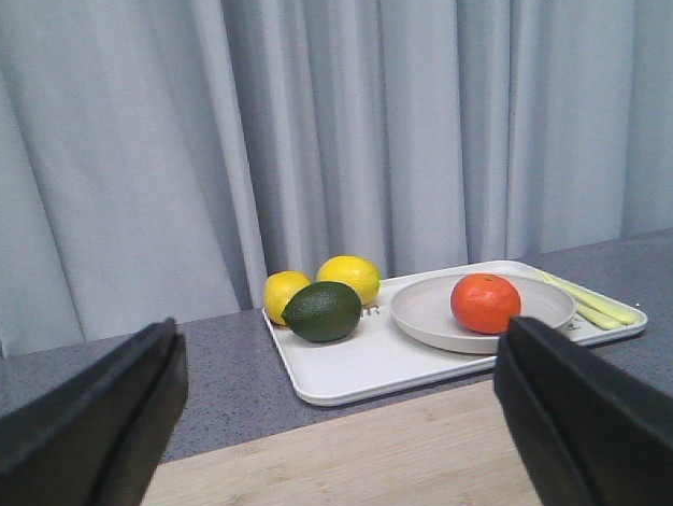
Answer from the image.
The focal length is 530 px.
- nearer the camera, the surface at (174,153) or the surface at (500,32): surface at (174,153)
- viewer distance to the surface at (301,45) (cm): 67
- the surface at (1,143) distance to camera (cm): 56
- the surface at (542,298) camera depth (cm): 62
